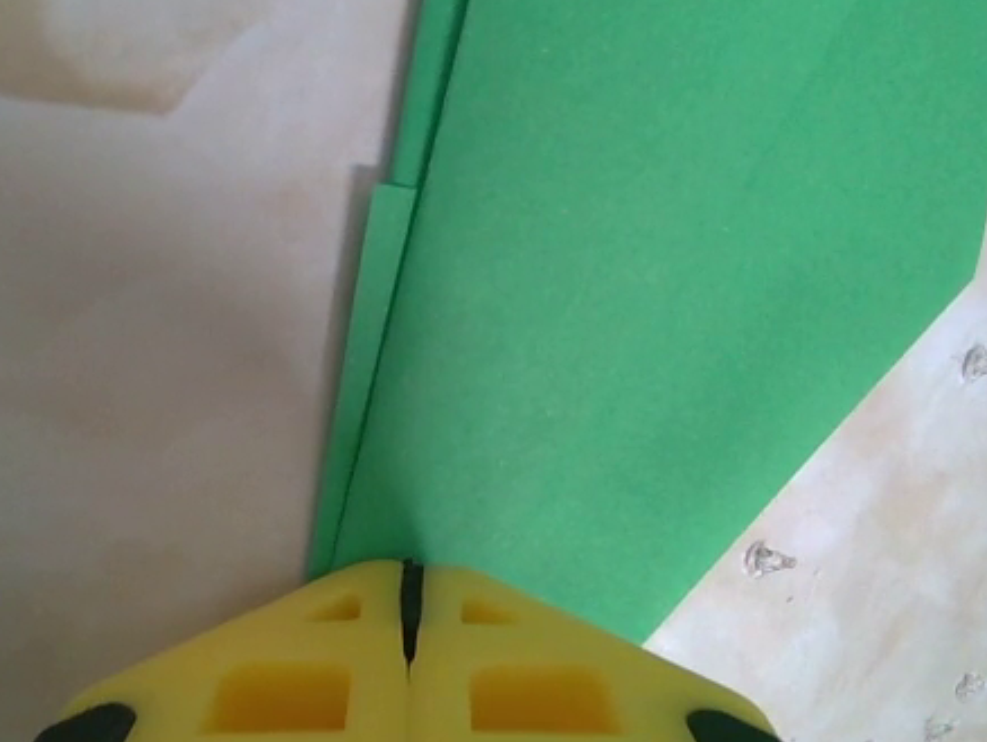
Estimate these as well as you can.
left or right of the gripper, the green paper seen at (710, 181)?
right
Please tell me if, in the camera image, the end effector must shift up or down to be aimed at the green paper seen at (710, 181).
up
What depth does the camera see the green paper seen at (710, 181) at (millimetres)? Just the number.
100
